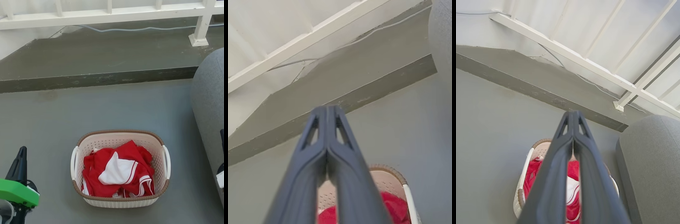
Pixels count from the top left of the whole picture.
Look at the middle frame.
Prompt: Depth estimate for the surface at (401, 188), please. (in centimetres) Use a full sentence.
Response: Looking through the camera, the surface at (401, 188) is about 47.3cm away.

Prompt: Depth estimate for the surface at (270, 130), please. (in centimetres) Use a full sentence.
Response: Looking through the camera, the surface at (270, 130) is about 89.6cm away.

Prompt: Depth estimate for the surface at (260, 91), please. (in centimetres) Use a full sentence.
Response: Looking through the camera, the surface at (260, 91) is about 107.2cm away.

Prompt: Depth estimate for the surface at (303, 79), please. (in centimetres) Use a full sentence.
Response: Looking through the camera, the surface at (303, 79) is about 103.7cm away.

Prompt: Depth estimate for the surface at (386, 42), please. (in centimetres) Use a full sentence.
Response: Looking through the camera, the surface at (386, 42) is about 88.9cm away.

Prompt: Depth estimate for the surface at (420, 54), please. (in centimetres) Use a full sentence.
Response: Looking through the camera, the surface at (420, 54) is about 74.8cm away.

